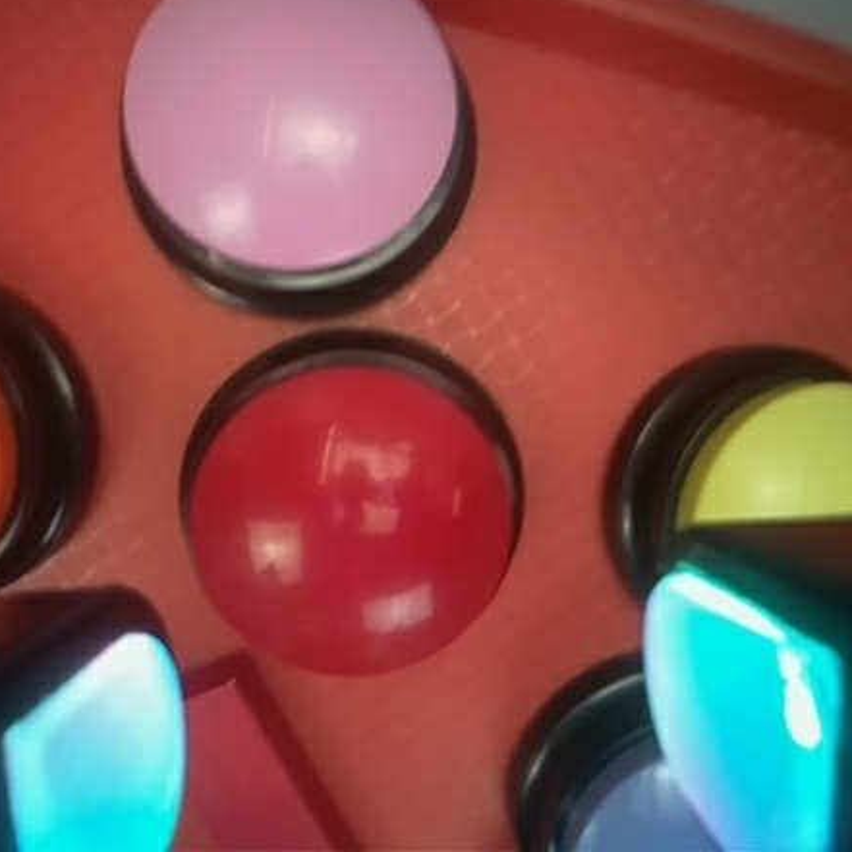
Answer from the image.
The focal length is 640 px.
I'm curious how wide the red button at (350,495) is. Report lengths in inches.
2.8 inches
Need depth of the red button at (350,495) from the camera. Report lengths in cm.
13.2 centimeters
